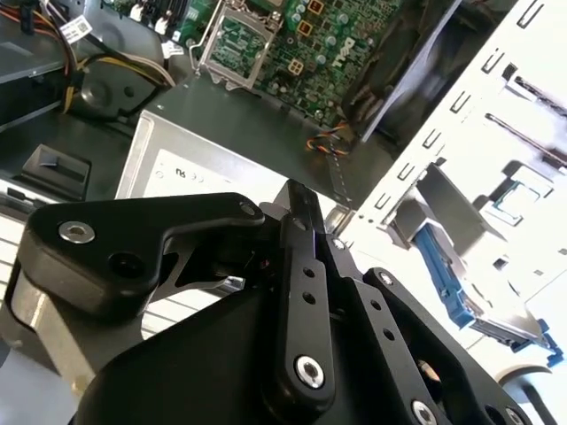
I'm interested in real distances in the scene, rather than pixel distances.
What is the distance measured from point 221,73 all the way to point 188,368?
0.921 feet

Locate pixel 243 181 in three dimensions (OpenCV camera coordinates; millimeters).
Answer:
(-25, -19, 220)

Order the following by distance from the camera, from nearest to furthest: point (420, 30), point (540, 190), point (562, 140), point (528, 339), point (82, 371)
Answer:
point (82, 371) < point (420, 30) < point (528, 339) < point (562, 140) < point (540, 190)

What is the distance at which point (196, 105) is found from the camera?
0.239 metres

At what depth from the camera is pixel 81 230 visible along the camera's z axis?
2.83 inches

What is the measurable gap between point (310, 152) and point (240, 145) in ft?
0.243

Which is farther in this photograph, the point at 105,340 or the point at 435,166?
the point at 435,166

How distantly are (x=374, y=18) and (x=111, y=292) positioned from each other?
1.031ft

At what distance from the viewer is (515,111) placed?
34.0 centimetres

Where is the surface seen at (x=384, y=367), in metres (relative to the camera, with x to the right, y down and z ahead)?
(0.021, 0.031, 0.070)

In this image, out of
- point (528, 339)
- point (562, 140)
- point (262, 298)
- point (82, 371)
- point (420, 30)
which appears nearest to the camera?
point (82, 371)

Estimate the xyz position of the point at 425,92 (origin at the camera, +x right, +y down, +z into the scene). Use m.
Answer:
(0.078, -0.065, 0.190)

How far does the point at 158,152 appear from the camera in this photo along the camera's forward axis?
211 mm

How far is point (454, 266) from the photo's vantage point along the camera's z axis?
1.088 ft

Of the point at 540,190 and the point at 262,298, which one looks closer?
the point at 262,298

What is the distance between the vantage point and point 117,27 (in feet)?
1.023

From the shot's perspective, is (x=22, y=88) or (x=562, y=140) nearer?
(x=22, y=88)

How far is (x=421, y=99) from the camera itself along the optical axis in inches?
7.58

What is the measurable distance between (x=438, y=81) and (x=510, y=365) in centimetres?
213.0

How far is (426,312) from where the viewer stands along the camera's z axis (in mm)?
106

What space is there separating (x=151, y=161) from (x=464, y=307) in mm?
260

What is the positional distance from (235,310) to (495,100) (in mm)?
361

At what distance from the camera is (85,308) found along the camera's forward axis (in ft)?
0.217
